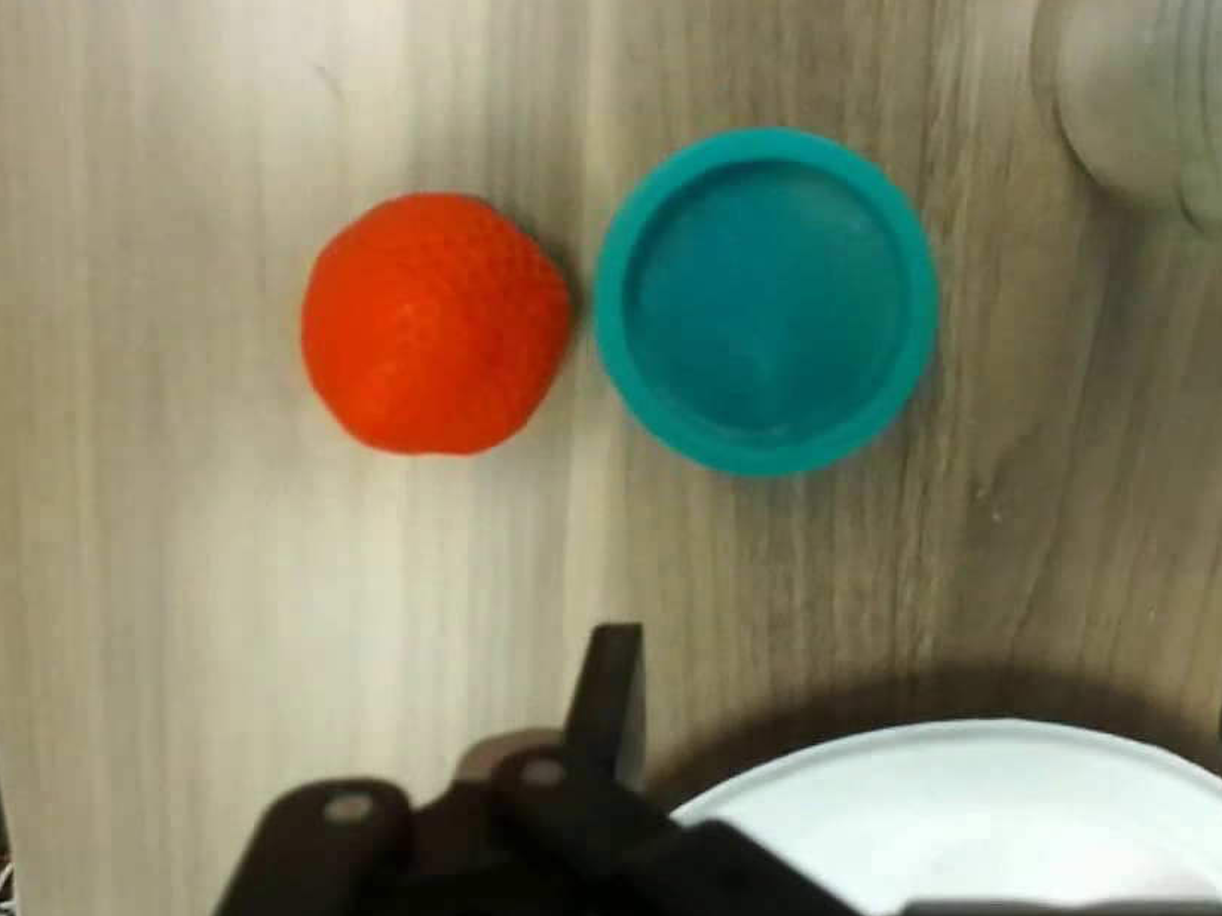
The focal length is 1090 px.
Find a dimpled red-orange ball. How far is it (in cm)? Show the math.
Position in the image: (435, 324)
Edge pixels: (300, 324), (573, 324)
Apparent size = 573 − 300 = 273 px
Real size ≈ 4.4 cm
Distance = focal length × real size ÷ apparent size = 1090 × 4.4 ÷ 273 = 17.6 cm
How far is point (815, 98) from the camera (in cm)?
20.2
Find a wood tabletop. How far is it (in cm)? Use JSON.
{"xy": [195, 597], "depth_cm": 22.4}
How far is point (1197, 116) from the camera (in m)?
0.180
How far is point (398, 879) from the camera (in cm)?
10.3
